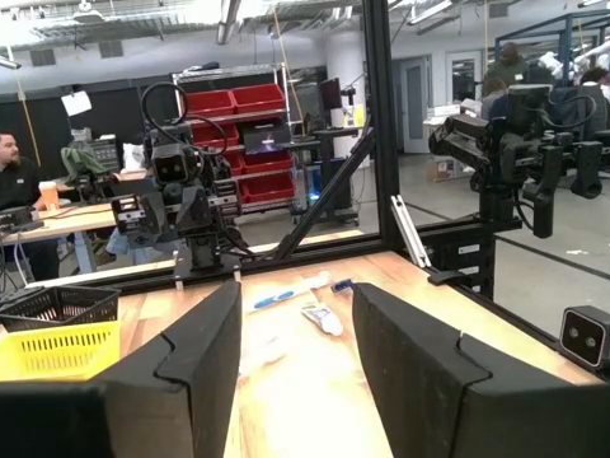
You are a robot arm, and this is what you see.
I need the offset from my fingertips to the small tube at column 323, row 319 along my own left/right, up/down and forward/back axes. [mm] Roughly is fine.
Right by 67 mm, down by 232 mm, forward by 365 mm
